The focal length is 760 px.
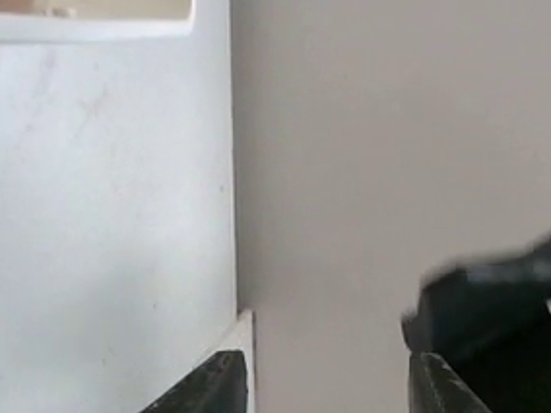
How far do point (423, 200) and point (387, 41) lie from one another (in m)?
0.162

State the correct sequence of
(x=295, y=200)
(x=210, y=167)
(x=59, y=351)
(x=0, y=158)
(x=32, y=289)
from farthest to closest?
(x=295, y=200)
(x=210, y=167)
(x=59, y=351)
(x=32, y=289)
(x=0, y=158)

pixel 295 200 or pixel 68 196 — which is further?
pixel 295 200

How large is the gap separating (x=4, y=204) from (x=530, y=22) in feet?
1.778

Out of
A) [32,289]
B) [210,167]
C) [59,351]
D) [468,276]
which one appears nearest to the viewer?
[468,276]

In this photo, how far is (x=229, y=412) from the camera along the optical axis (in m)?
0.126

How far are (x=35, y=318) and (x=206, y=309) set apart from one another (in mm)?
297

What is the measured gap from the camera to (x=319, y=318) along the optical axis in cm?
81.9

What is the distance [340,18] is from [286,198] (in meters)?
0.189

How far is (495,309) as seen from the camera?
22.6 cm

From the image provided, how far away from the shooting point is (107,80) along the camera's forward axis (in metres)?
0.485

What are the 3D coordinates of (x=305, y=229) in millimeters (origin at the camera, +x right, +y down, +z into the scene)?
(33, 26, 806)

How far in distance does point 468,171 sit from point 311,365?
10.71 inches

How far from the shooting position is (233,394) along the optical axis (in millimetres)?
131

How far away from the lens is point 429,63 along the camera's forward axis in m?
0.752

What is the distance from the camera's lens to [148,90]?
548 mm

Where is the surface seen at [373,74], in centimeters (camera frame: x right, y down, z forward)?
(9.9, -13.0, 76.6)

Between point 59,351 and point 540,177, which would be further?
point 540,177

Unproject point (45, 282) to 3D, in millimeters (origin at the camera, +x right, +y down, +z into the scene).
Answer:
(-120, 41, 413)

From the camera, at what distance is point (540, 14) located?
72.3 cm

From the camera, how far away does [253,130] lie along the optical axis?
0.800 m

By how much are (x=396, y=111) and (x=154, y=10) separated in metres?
0.456

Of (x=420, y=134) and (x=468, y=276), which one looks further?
(x=420, y=134)
